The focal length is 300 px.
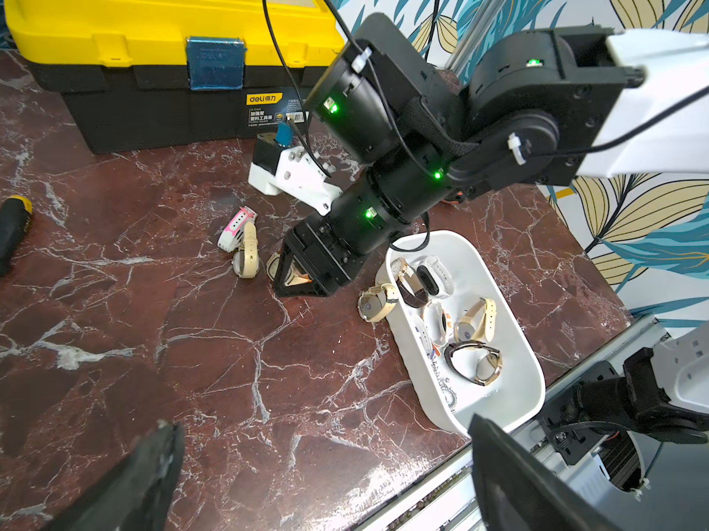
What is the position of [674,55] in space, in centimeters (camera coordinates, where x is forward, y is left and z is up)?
(16.4, -15.7, 9.8)

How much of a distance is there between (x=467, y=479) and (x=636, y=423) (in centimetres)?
22.5

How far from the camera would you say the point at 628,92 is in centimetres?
15.7

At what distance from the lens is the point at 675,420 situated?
36.9cm

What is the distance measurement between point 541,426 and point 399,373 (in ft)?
0.741

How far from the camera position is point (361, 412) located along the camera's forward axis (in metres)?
0.363

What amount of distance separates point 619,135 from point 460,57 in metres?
0.848

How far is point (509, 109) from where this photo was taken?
16.9 centimetres

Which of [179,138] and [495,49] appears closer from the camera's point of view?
[495,49]

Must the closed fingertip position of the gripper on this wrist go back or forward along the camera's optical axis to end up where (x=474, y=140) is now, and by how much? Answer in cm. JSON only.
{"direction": "forward", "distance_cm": 8.8}

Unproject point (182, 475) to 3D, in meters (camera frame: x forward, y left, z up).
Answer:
(0.271, 0.167, -0.189)

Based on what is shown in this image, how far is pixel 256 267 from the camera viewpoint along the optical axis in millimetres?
336

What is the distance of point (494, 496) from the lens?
0.087 meters

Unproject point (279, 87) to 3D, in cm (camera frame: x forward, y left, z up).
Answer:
(42.0, 11.0, 24.1)

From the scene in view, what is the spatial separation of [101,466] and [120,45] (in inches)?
15.12

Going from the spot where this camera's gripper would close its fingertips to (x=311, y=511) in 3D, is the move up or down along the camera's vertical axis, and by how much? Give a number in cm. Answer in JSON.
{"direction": "down", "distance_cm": 18.5}

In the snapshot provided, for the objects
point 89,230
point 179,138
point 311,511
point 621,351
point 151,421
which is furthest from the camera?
point 621,351

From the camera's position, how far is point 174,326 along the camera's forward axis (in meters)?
0.321

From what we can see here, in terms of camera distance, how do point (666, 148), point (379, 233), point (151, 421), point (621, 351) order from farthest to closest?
1. point (621, 351)
2. point (151, 421)
3. point (379, 233)
4. point (666, 148)

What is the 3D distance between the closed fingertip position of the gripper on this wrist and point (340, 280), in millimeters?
172

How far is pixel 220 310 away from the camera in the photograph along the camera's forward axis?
348 millimetres

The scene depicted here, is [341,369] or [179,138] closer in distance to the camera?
[341,369]

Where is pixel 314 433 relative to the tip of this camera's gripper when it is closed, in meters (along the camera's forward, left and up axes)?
(0.238, 0.038, -0.127)

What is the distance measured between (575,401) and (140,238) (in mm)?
647

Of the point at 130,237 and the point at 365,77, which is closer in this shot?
the point at 365,77

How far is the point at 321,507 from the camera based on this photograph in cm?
30.6

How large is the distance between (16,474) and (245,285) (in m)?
0.253
